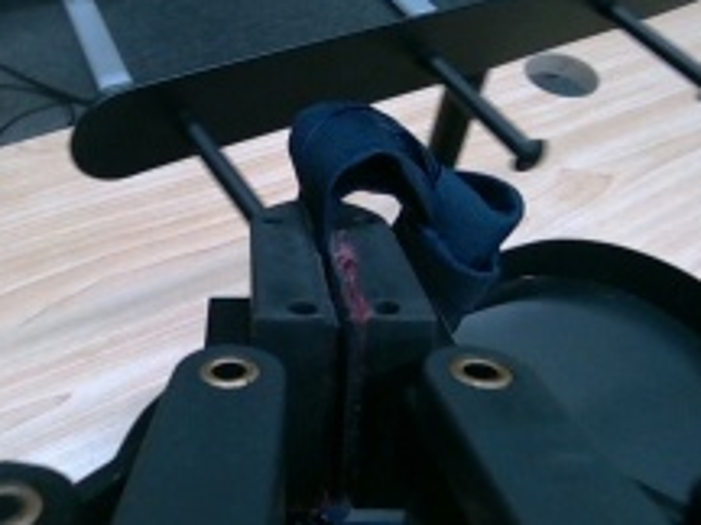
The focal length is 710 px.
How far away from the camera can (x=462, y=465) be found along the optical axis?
2.58 inches

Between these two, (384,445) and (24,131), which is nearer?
(384,445)

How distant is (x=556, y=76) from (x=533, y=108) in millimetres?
44

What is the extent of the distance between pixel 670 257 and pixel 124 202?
0.966 ft

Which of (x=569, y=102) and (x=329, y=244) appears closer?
(x=329, y=244)

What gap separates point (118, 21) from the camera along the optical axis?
149.5 cm

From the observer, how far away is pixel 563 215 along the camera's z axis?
412mm

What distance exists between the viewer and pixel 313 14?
5.211ft

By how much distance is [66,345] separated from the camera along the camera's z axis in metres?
0.318

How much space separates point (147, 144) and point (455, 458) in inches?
4.17

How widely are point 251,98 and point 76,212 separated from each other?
248 mm

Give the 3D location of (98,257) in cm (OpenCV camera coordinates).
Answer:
(-13.0, -0.2, 35.2)

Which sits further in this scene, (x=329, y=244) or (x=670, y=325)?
(x=670, y=325)

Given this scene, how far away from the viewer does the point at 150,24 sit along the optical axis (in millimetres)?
1497

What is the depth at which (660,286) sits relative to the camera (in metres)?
0.365

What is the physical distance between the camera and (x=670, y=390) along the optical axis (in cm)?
34.8

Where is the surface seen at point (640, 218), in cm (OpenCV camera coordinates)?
(15.9, -2.5, 41.8)

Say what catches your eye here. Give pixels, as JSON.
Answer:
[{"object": "dark blue strap", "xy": [400, 199]}]
